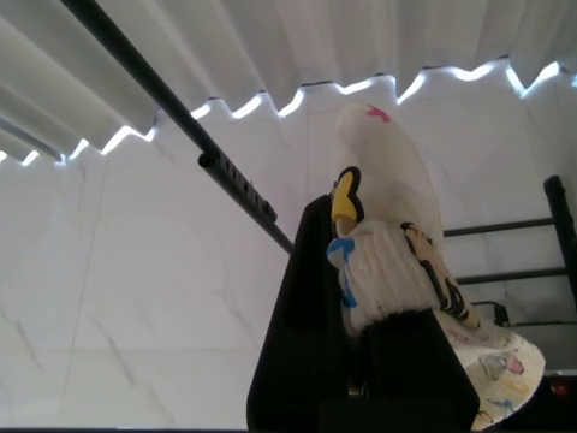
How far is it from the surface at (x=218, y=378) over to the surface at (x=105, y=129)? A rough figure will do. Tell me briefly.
Taking depth into account, the surface at (x=218, y=378) and the surface at (x=105, y=129) are 1.0 meters apart.
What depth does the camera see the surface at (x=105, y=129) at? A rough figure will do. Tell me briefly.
In this image, the depth of the surface at (x=105, y=129) is roughly 1.5 meters.
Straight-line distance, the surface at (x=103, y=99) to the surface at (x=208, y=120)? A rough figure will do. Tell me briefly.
distance from the surface at (x=103, y=99) to the surface at (x=208, y=120) is roughly 0.4 meters
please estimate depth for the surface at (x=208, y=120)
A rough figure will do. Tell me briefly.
Seen from the camera, the surface at (x=208, y=120) lies at a depth of 1.5 meters.
